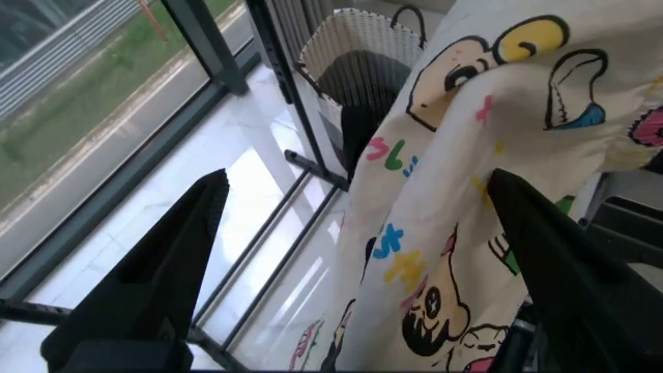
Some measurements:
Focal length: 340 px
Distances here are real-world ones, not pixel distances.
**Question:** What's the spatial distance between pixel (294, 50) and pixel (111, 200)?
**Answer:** Around 3.5 feet.

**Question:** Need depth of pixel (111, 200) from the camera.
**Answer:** Roughly 4.7 feet.

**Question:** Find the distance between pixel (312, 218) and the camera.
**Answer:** 4.3 feet or so.

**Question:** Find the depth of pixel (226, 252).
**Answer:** It's about 4.3 feet away.

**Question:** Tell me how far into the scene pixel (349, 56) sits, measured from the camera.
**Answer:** 4.1 feet from the camera.

